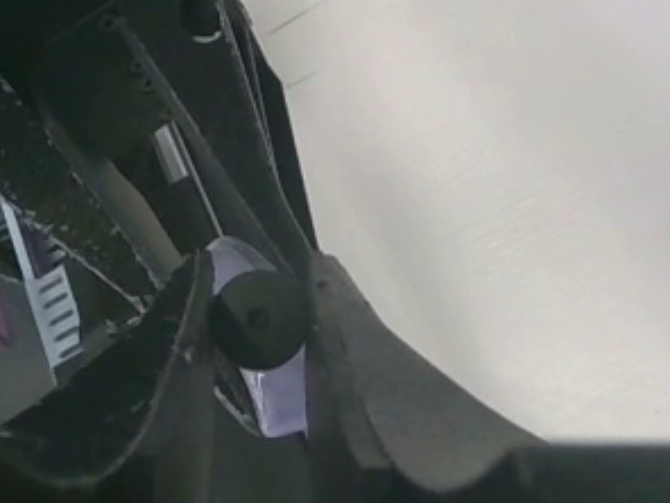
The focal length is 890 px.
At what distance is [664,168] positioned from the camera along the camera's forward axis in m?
0.469

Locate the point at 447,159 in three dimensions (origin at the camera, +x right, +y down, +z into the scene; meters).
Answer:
(0.063, -0.052, 0.503)

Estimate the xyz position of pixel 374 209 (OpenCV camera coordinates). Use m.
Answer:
(0.022, -0.025, 0.508)

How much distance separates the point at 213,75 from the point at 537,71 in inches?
14.64

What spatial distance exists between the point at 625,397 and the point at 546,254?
0.263 feet

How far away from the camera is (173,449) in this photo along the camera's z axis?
0.240 ft

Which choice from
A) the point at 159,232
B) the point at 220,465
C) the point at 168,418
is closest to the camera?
the point at 168,418

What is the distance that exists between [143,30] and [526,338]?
35.5 cm

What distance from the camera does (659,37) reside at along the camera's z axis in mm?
485

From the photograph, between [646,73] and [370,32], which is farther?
[370,32]

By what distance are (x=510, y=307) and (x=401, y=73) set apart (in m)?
0.151

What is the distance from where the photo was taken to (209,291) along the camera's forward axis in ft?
0.410

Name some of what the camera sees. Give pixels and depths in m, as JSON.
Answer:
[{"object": "black cap", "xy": [263, 322], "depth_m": 0.128}]

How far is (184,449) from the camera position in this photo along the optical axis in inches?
3.06

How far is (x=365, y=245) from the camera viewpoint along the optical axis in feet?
1.656

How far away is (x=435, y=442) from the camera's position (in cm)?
7.4

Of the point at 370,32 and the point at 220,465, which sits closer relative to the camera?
the point at 220,465

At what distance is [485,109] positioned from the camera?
1.650 feet
